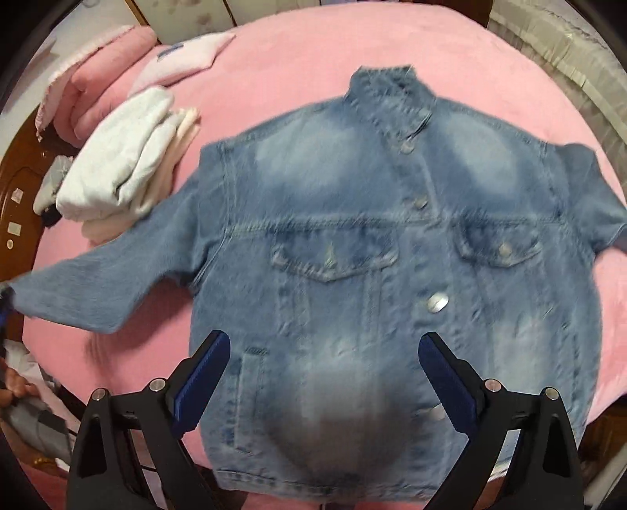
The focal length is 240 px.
Estimate the distance between the camera and the point at (196,101). [mm]
515 millimeters
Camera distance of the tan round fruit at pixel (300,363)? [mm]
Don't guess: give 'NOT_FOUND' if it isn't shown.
NOT_FOUND
The pink bed at pixel (298,74) and the point at (140,376): distance? [mm]
Don't guess: give 'NOT_FOUND' if it isn't shown.
741 millimeters
What's the spatial distance between the point at (131,223) and the point at (163,146)? [mm]
164 millimeters
